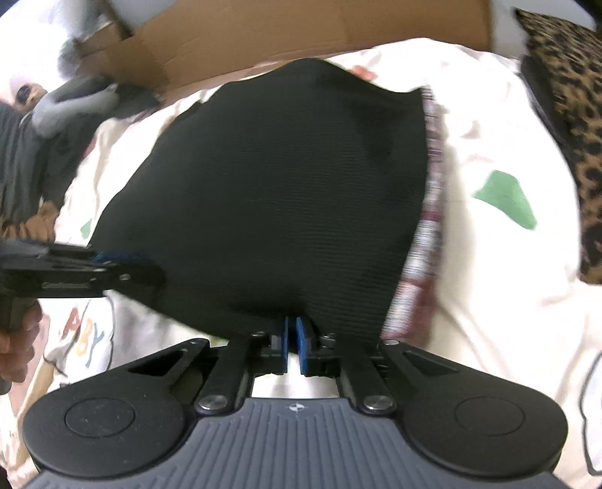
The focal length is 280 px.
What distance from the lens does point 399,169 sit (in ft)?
0.558

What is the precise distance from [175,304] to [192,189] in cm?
9.6

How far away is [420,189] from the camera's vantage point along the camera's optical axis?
0.520 feet

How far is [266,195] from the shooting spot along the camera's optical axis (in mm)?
187

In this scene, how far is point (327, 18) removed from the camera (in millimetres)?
333

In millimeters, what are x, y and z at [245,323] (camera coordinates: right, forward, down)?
(-33, 168, 41)

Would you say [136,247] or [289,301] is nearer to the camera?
[289,301]

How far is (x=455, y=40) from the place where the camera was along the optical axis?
278 mm

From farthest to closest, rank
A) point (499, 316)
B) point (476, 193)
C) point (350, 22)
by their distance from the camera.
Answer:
point (350, 22), point (476, 193), point (499, 316)

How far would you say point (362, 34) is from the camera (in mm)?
340

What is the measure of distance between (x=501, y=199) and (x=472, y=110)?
0.109 meters

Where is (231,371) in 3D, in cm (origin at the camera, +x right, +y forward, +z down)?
(-1.8, 6.9, 3.1)

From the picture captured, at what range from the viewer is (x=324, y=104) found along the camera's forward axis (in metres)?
0.198

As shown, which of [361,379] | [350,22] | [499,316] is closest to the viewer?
[361,379]

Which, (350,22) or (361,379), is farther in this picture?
(350,22)

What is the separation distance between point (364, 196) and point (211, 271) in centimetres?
11.0

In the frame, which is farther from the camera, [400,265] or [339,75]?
[339,75]

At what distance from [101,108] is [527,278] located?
0.822 meters

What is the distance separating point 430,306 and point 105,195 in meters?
0.470

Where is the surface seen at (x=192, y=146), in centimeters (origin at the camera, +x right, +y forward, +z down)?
(-10.4, 24.7, -10.8)

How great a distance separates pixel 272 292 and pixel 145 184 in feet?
0.654

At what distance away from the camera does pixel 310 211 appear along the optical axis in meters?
0.169

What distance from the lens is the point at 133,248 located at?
0.228 m
